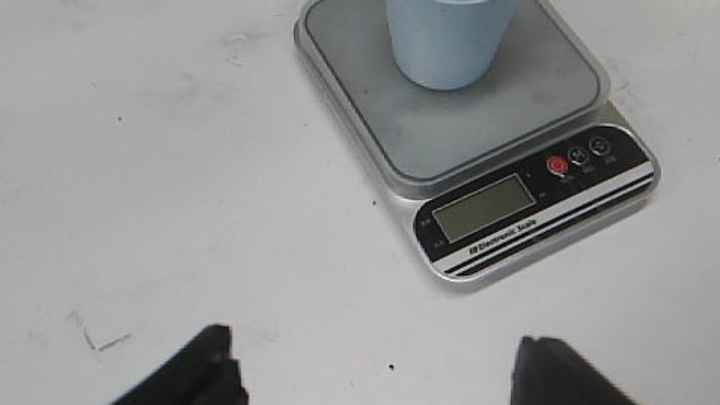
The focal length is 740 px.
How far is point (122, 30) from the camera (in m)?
0.480
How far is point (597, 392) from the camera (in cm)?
9.7
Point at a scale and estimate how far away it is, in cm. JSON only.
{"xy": [503, 167], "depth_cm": 41.0}
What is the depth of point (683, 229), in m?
0.419
